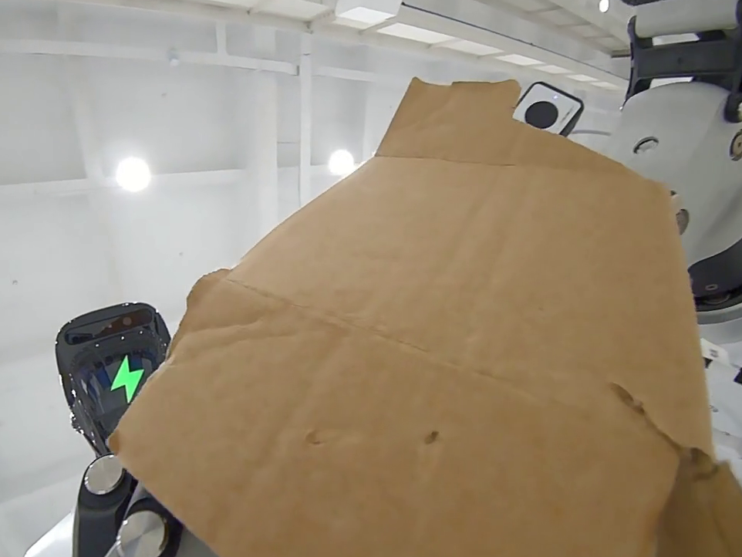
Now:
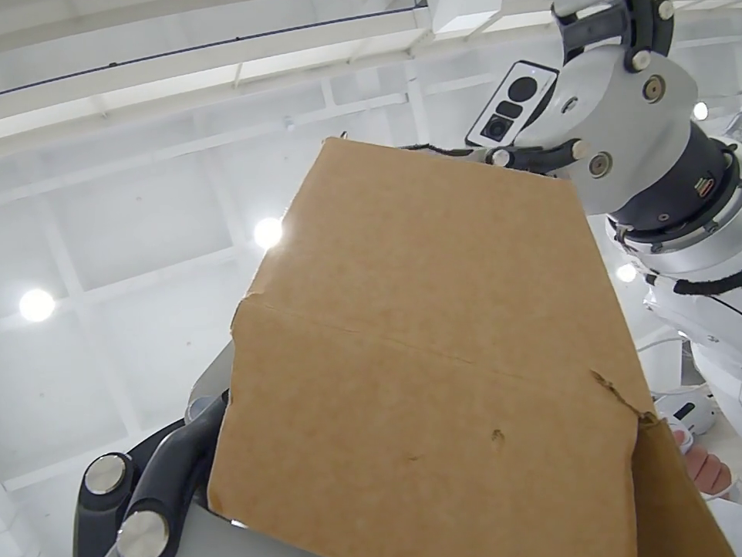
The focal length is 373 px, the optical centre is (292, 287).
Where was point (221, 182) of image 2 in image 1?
[77, 98]
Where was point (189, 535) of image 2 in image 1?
on the gripper
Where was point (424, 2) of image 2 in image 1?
out of view
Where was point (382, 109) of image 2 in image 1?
[278, 73]
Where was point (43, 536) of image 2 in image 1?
out of view
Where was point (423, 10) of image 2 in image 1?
out of view
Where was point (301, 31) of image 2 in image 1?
out of view
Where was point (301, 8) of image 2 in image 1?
out of view
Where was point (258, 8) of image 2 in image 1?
out of view
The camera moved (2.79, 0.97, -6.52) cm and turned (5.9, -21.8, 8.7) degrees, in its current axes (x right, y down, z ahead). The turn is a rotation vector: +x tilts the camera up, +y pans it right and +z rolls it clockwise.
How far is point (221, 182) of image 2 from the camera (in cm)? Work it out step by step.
In image 1: (77, 98)
Lens distortion: small
Corrected for the turn = (77, 98) rotated by (-5.9, 21.8, -8.7) degrees = (224, 184)
Parallax in x = 224 - 221 = 3 px, too small to triangulate
Depth: about 356.1 cm
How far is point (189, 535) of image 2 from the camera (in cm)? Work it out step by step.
In image 1: it moves with the camera, so can't triangulate
Depth: about 6.2 cm
